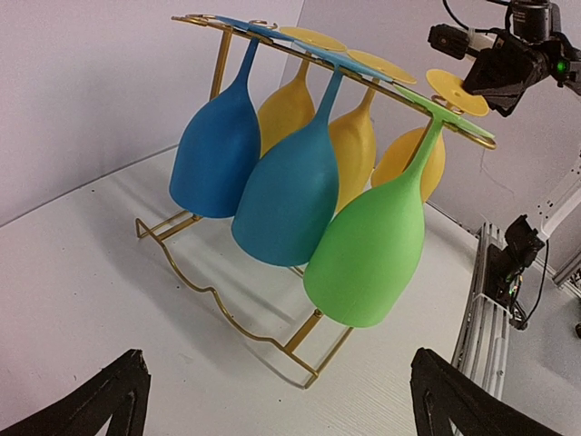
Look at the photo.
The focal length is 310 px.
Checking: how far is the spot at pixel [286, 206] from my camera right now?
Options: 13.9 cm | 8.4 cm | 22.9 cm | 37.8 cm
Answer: 22.9 cm
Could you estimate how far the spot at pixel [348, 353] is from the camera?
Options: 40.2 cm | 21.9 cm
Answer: 40.2 cm
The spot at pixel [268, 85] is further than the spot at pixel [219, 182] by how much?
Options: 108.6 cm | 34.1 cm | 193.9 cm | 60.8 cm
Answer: 60.8 cm
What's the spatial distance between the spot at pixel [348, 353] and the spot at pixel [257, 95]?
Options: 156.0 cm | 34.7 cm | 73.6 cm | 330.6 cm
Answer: 73.6 cm
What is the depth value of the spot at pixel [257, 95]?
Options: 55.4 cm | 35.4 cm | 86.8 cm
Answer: 86.8 cm
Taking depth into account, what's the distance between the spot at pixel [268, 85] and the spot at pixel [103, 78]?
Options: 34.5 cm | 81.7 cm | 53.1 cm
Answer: 53.1 cm
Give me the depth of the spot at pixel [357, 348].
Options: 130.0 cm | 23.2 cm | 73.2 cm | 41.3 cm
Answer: 41.3 cm
